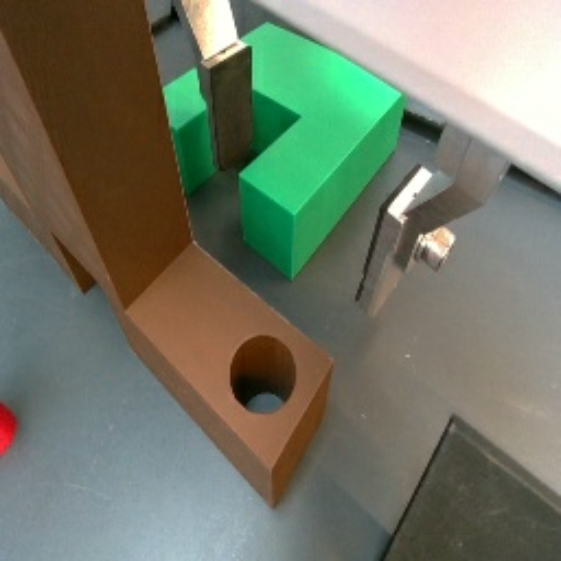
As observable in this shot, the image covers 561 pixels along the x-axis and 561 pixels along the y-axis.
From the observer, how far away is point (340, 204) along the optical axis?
6.60 inches

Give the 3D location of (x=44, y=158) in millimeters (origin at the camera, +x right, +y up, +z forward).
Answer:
(-56, 23, 83)

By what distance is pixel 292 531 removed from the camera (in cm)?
10.7

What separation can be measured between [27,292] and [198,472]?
0.335ft

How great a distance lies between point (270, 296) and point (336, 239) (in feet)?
0.136

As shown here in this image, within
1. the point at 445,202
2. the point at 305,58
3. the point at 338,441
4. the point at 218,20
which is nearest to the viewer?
the point at 445,202

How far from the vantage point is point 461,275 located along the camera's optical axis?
15.7 centimetres

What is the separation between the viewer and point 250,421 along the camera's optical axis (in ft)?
0.302

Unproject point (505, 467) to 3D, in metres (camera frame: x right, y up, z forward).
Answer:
(0.054, -0.032, 0.079)

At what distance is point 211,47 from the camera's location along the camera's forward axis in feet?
0.465

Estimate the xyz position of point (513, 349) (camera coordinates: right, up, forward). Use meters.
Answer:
(0.098, -0.020, 0.138)

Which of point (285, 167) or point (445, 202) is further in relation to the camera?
point (285, 167)

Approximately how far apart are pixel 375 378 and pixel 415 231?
47 mm

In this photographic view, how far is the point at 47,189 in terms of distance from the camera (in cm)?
9.7

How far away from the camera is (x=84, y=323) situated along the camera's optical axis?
5.66 inches

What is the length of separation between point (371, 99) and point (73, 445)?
0.175 meters

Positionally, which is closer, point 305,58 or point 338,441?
point 338,441

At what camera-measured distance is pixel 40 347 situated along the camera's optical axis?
0.452 ft

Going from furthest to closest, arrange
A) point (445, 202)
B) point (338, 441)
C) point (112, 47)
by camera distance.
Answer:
point (338, 441) > point (445, 202) > point (112, 47)

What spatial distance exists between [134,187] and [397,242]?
8.0cm

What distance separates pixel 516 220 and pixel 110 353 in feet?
0.654

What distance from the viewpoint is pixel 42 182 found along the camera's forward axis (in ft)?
0.319
